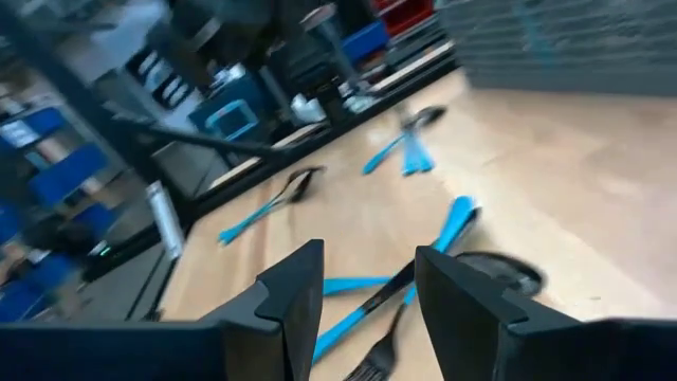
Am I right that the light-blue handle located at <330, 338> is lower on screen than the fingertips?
yes

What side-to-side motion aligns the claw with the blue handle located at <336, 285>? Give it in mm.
left 14 millimeters

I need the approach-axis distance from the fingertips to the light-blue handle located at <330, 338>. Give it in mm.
123 millimeters

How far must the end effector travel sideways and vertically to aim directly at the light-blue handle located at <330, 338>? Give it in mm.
left 19 millimeters, down 154 millimeters

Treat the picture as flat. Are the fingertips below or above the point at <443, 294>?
above

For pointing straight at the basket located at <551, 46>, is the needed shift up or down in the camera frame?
up

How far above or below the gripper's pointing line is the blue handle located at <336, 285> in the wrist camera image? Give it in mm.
down 143 millimeters

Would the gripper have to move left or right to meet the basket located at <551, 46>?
right

